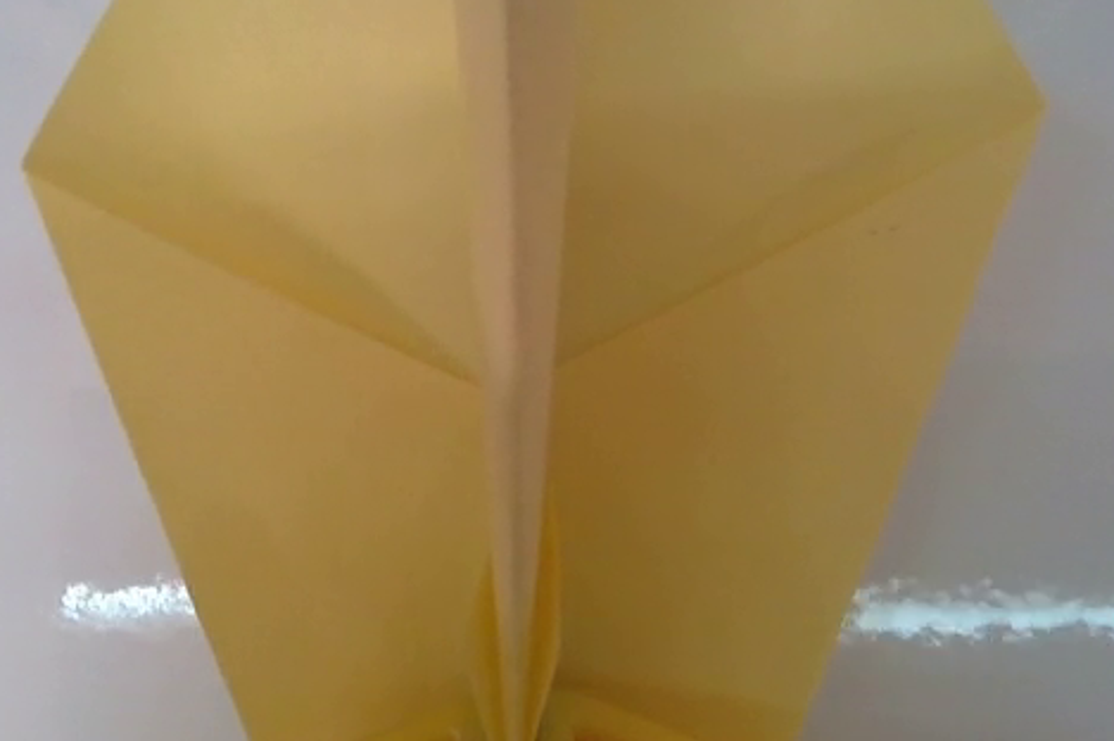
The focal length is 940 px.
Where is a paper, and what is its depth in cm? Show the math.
Pixel: (523, 186)
Edge pixels: (84, 318), (960, 318)
Span in the image = 960 - 84 = 876 px
Physical span ≈ 9.7 cm
Distance from the camera = focal length × physical span / span in the image = 940 × 9.7 / 876 = 10.4 cm
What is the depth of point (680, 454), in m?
0.098
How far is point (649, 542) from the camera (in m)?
0.098
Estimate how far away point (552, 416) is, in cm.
10.1
